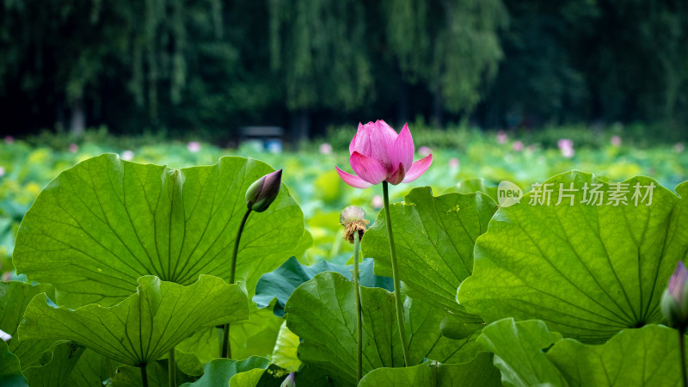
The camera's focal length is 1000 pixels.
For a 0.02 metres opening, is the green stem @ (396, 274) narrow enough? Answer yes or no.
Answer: yes
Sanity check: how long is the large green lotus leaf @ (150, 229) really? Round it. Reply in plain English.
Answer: around 0.6 metres
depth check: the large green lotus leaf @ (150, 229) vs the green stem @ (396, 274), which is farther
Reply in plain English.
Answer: I'd go with the large green lotus leaf.
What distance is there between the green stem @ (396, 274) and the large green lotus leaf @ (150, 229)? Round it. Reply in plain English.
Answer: Straight line: 0.6 metres.
